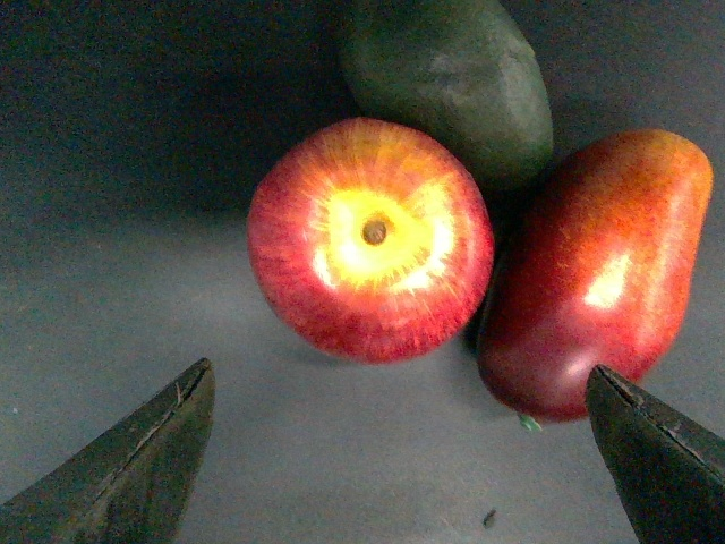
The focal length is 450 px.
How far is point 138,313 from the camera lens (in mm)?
179

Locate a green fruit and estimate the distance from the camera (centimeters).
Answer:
(446,81), 13.7 centimeters

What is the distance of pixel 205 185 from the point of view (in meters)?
0.18

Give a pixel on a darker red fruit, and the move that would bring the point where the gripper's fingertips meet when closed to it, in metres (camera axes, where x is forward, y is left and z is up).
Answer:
[596,273], offset (0.042, -0.066, 0.024)

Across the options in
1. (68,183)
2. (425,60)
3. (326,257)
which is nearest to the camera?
(326,257)

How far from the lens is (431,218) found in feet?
0.38

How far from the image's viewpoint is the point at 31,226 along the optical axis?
173 millimetres

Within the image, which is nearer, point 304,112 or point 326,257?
point 326,257

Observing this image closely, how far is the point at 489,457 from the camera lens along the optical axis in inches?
7.73

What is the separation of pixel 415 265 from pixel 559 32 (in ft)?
0.46

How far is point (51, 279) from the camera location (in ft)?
0.57

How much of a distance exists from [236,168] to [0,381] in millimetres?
125

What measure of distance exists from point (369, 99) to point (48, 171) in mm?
128

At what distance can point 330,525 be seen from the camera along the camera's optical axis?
193 millimetres

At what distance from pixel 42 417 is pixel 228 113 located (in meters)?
0.14

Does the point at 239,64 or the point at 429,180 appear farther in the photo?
the point at 239,64

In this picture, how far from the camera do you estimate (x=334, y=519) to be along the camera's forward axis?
19.3cm

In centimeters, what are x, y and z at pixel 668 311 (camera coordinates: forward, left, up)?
(14.3, -9.8, -1.1)

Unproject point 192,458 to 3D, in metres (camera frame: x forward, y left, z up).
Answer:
(0.088, 0.034, -0.036)
